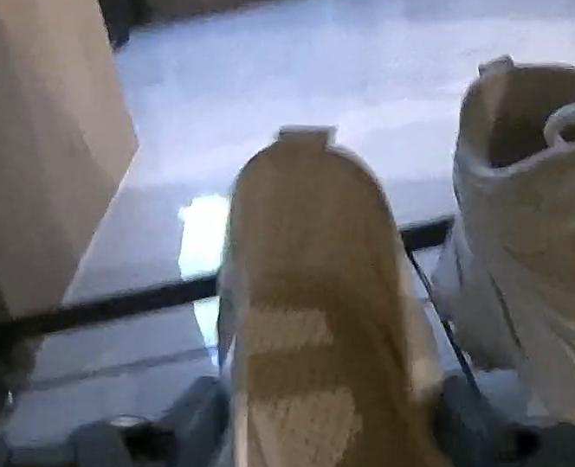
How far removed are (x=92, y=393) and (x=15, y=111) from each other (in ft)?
0.925

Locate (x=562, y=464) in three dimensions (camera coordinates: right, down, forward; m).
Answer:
(0.038, 0.032, 0.080)

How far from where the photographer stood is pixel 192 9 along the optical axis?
2376mm

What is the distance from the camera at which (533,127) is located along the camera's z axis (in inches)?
8.94

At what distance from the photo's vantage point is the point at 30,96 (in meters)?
0.539

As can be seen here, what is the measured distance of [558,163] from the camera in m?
0.166

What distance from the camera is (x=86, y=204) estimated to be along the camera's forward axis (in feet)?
2.007

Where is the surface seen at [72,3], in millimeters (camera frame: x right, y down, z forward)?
(-253, -267, 690)

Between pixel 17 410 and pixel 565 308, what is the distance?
0.947 ft

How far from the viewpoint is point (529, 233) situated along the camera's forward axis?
0.179m

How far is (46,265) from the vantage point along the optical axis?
0.496 meters

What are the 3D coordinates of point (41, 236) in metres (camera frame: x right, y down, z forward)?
(-0.201, 0.001, 0.502)

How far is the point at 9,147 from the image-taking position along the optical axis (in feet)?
1.567

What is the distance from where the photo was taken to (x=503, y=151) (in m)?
0.225
